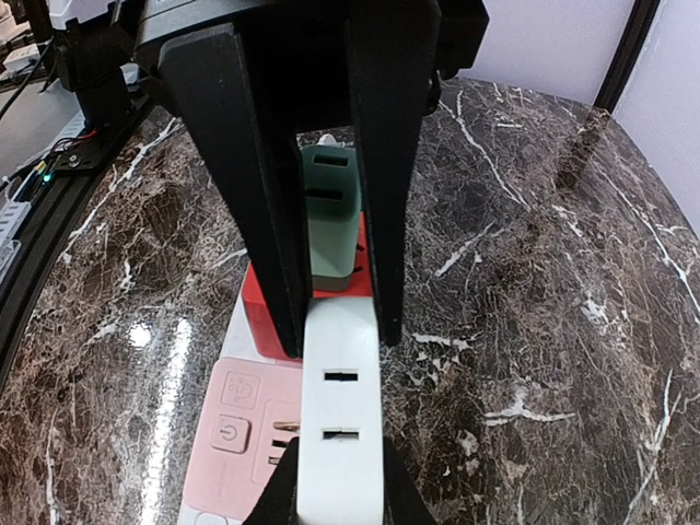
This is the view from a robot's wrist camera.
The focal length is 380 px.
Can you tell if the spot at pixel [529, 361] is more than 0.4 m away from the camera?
no
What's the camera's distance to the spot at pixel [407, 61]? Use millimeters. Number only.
66
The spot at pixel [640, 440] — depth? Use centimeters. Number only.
19.1
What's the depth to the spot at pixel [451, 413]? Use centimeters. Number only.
21.0
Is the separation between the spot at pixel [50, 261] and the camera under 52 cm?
yes
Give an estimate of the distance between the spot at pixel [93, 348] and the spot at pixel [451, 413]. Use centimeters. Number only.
24.4
